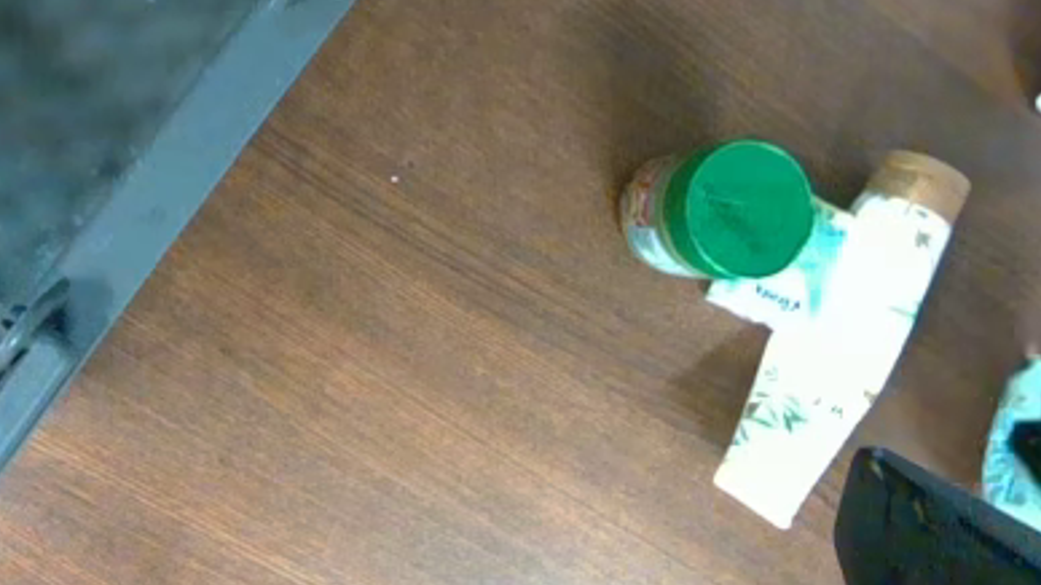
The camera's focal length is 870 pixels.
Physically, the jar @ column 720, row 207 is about 10 cm in length.
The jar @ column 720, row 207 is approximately 6 cm in width.
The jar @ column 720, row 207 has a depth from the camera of 41 cm.
